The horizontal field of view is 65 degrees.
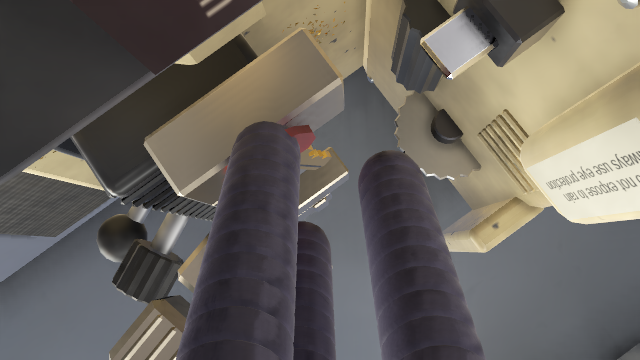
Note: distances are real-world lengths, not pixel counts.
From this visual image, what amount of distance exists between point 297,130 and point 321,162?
0.044 metres

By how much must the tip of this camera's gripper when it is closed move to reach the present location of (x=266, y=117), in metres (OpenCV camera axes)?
(-0.013, -0.015, -0.018)

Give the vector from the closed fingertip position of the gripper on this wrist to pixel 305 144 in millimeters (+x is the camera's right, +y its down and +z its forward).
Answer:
(-4, -10, -6)

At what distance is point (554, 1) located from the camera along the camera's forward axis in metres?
0.147

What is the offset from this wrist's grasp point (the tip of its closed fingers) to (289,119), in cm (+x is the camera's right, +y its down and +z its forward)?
(-0.7, -1.5, -1.7)

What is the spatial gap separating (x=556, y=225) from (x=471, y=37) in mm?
360

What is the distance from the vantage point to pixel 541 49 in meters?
0.170

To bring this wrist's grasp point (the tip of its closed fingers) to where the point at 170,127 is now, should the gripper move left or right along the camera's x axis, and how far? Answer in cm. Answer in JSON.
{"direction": "left", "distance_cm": 3.7}

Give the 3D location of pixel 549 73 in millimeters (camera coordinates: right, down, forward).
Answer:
(80, -37, 175)

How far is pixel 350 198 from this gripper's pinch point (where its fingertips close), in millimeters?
339

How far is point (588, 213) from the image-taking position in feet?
0.553

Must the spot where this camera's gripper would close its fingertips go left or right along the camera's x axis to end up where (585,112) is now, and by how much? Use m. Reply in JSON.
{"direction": "right", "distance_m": 0.074}

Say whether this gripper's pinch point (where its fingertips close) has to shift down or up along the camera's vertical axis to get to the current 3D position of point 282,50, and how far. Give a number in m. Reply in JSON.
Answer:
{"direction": "up", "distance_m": 0.032}

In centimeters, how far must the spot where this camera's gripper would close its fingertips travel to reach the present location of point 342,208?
33.8

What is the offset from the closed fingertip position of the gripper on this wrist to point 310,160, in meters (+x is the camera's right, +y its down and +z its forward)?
(-0.003, -0.006, 0.014)

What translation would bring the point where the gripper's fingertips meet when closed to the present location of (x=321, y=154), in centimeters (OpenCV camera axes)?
(0.1, -0.8, 1.7)

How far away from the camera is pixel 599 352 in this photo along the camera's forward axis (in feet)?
1.462

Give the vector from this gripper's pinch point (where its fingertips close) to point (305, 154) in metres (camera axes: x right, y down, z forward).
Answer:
(-0.004, -0.007, 0.004)

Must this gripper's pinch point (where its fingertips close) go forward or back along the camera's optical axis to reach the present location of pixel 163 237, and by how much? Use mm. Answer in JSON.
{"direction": "forward", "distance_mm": 93}
